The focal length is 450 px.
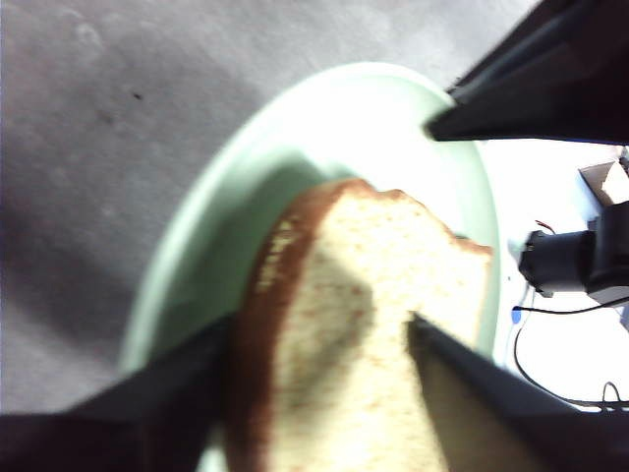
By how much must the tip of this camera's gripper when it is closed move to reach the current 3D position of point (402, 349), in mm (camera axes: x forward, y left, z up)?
(3, -25, -8)

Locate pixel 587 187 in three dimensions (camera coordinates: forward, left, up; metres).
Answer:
(0.567, -0.335, 0.062)

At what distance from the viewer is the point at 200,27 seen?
0.32 meters

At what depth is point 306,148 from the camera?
15.1 cm

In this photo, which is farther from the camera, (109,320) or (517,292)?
(517,292)

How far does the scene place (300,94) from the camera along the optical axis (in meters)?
0.14

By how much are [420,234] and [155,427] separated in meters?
0.09

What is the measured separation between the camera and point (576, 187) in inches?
21.78

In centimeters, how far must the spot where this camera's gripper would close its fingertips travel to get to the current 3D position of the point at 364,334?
1.4

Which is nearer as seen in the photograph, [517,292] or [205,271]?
[205,271]

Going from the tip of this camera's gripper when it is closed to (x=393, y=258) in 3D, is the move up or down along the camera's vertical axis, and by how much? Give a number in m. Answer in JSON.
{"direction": "up", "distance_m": 0.020}

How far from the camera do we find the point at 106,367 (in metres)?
0.26

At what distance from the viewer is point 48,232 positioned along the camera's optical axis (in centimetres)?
25.2

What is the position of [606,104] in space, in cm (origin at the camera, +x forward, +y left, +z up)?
(14.6, -9.3, 4.3)

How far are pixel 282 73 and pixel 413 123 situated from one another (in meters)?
0.20

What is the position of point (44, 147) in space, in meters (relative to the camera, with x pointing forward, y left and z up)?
(0.256, 0.158, 0.051)

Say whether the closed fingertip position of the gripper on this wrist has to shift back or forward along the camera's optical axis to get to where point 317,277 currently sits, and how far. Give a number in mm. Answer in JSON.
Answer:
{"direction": "back", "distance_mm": 19}

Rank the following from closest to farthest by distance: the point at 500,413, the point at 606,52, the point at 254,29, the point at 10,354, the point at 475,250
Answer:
the point at 500,413
the point at 606,52
the point at 475,250
the point at 10,354
the point at 254,29

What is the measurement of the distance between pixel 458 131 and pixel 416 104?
0.02 m

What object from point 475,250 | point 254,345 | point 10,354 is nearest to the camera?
point 254,345

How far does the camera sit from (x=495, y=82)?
0.540 ft

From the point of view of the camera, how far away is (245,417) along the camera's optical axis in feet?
0.35

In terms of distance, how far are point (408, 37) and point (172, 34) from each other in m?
0.23

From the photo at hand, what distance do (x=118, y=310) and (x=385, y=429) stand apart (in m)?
0.20

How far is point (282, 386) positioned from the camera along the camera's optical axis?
10.8 cm

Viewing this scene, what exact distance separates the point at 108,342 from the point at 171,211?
0.09m

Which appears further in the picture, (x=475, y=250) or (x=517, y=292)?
(x=517, y=292)
